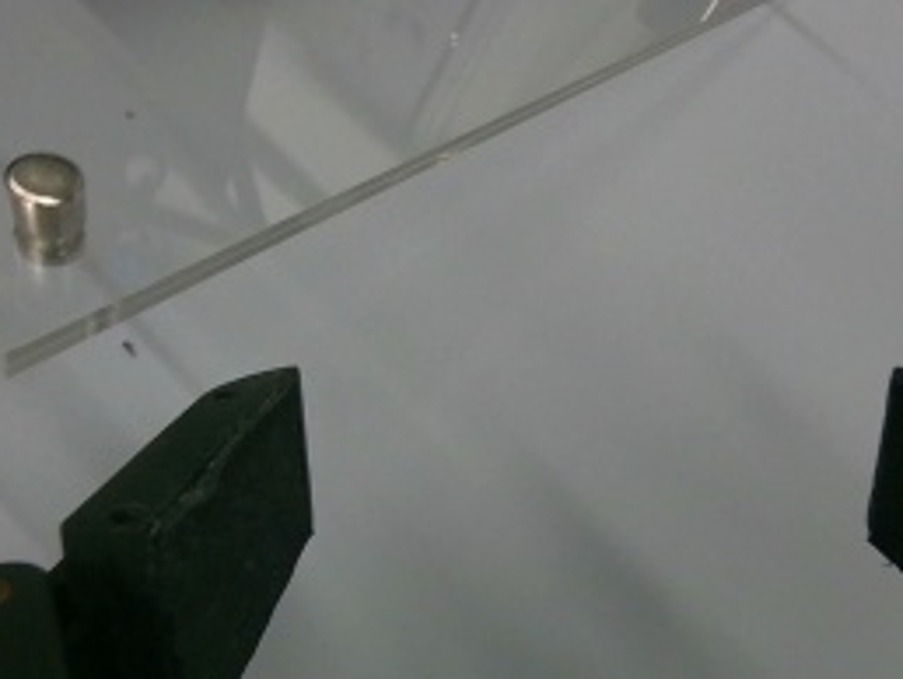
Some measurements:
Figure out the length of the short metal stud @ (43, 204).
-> 0.019m
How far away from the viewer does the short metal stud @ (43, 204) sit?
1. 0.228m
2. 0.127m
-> 2
